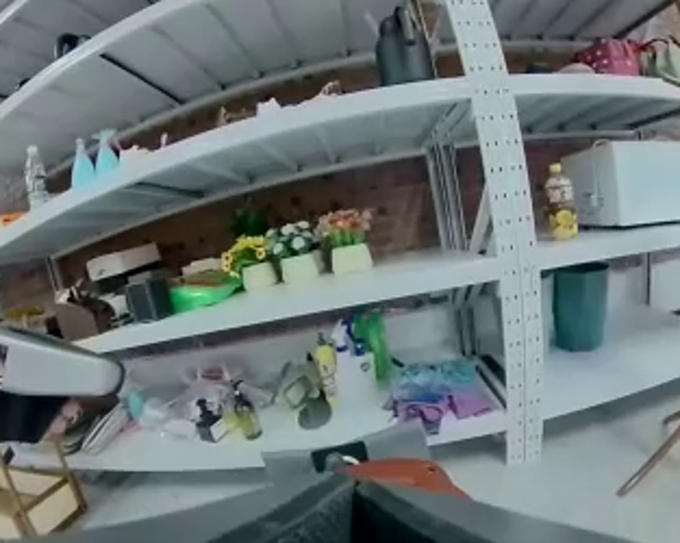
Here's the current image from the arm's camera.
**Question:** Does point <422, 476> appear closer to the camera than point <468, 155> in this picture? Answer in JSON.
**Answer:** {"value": true}

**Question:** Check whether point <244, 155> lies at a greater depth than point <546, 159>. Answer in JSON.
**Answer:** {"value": false}

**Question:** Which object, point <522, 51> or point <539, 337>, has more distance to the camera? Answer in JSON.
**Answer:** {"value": "point <522, 51>"}

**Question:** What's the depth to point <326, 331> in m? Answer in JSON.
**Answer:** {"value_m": 1.42}

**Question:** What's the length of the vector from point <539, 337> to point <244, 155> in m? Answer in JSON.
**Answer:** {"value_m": 0.97}

